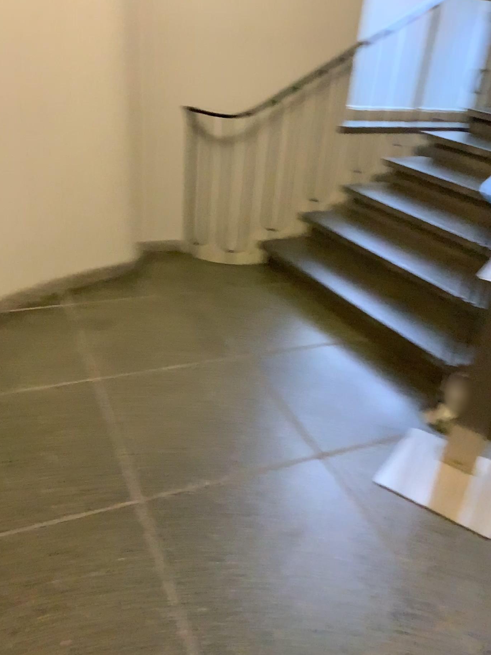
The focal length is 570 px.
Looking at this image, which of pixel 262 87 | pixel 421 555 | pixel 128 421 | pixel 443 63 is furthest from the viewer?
pixel 443 63

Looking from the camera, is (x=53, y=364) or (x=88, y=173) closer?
(x=53, y=364)

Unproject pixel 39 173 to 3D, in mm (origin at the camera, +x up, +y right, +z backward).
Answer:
(749, -1004, -2759)

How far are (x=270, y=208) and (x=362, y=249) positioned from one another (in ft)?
3.17

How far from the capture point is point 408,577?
1.67 metres

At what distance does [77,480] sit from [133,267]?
182 centimetres

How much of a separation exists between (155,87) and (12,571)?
8.85 feet

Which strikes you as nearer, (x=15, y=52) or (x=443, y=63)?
(x=15, y=52)

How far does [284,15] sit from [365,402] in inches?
95.7

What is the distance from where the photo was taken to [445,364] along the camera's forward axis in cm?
254

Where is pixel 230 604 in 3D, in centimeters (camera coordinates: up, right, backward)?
(-74, -4, -154)

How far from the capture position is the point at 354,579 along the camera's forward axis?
165cm

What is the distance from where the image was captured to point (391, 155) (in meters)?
4.14

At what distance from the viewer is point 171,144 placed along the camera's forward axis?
3.50m

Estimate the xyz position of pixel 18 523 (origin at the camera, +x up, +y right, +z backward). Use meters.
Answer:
(-0.59, -0.68, -1.71)

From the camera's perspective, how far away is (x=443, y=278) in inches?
114

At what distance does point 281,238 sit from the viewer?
12.7 ft

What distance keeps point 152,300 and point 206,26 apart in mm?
1622

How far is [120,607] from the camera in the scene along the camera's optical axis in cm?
151

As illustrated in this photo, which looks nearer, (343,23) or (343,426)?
(343,426)

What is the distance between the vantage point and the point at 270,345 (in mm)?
2794

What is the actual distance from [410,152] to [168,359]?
8.31 feet

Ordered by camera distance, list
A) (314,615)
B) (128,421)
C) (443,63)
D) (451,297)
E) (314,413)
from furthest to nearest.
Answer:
1. (443,63)
2. (451,297)
3. (314,413)
4. (128,421)
5. (314,615)
